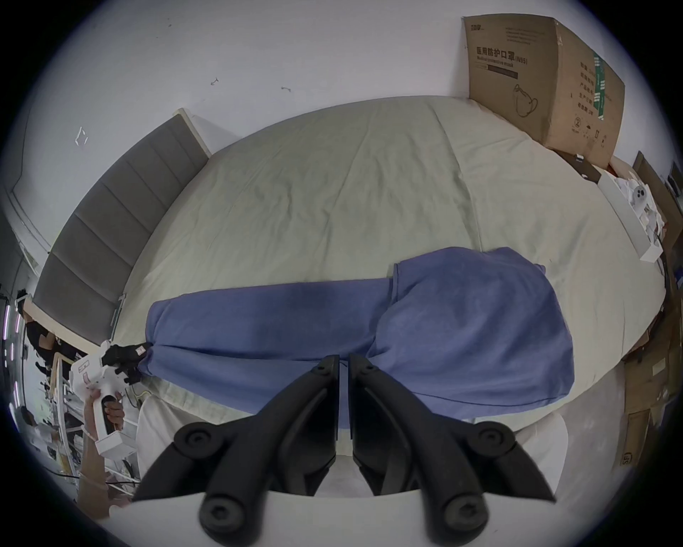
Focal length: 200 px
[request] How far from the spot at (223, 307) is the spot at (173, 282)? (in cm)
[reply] roughly 21.3 cm
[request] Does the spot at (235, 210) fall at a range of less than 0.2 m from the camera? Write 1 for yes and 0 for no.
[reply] 0
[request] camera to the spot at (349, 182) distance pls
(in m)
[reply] roughly 0.354 m
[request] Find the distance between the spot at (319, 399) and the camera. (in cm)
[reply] roughly 6.8 cm
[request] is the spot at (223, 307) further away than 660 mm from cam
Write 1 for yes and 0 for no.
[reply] 0
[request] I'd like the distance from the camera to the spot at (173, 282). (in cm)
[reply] roughly 34.6 cm
